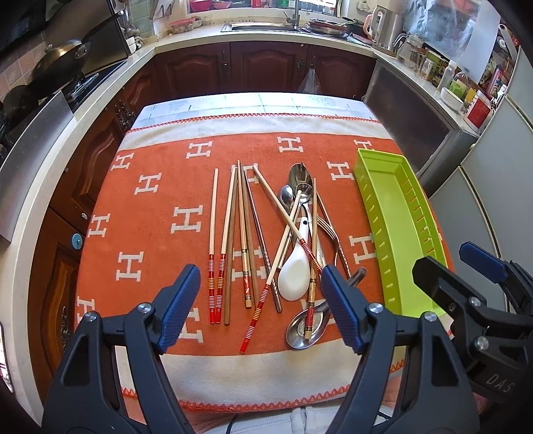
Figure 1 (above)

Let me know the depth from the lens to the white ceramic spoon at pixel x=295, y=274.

246 mm.

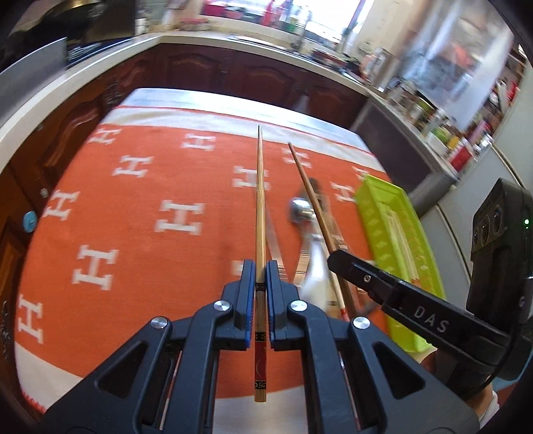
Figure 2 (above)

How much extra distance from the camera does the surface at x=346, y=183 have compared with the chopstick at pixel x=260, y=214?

218 mm.

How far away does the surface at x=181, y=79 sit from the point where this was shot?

773 mm.

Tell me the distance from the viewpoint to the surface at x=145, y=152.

266 mm.

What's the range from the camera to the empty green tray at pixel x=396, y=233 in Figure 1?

292 mm.

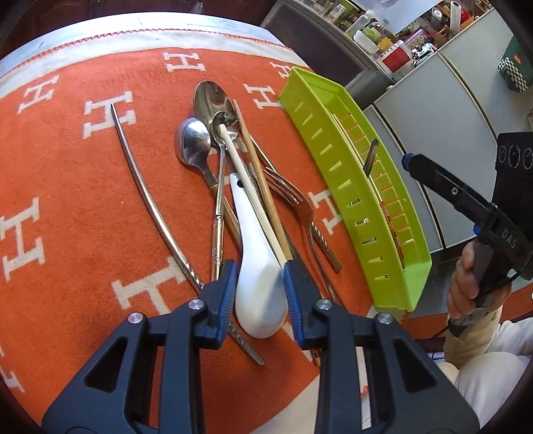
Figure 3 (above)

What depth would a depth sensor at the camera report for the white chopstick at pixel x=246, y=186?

149 mm.

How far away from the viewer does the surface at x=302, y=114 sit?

213 mm.

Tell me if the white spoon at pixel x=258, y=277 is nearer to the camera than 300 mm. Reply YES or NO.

YES.

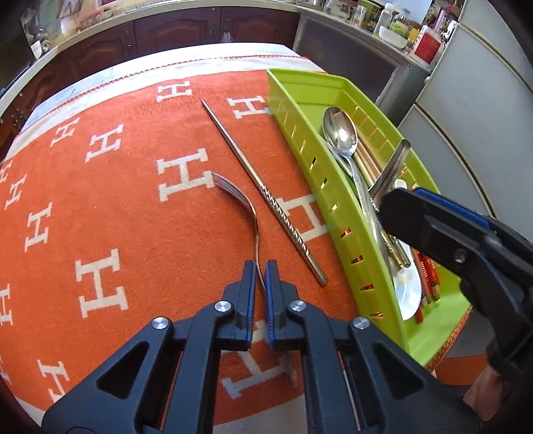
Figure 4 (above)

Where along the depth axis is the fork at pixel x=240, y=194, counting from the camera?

156 mm.

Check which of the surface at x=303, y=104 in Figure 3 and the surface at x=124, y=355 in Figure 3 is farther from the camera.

The surface at x=303, y=104 in Figure 3.

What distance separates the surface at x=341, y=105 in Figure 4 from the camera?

247 mm.

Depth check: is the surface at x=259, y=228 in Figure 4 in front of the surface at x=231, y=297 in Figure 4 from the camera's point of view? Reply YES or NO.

NO.

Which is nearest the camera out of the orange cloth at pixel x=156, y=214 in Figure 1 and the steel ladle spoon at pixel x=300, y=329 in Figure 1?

The steel ladle spoon.

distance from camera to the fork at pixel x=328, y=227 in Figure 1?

292 mm.

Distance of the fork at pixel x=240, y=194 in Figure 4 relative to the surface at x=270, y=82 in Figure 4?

137 mm.

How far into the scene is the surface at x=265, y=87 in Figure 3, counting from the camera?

235 mm.

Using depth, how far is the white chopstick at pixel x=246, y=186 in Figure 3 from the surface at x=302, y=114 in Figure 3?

126 mm.

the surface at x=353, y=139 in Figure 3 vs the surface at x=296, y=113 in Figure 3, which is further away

The surface at x=353, y=139 in Figure 3.

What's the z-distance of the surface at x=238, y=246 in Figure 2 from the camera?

226 mm.

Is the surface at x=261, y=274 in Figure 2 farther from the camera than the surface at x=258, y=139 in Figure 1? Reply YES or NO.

NO.

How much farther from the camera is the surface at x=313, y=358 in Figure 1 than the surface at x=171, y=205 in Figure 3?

74 mm.

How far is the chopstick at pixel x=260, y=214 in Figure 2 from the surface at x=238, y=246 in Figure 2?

82 mm.

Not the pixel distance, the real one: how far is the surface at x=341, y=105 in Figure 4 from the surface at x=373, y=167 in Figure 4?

112 mm.

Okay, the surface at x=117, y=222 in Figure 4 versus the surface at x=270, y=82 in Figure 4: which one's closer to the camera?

The surface at x=117, y=222 in Figure 4.

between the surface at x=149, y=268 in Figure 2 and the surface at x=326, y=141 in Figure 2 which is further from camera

The surface at x=326, y=141 in Figure 2.

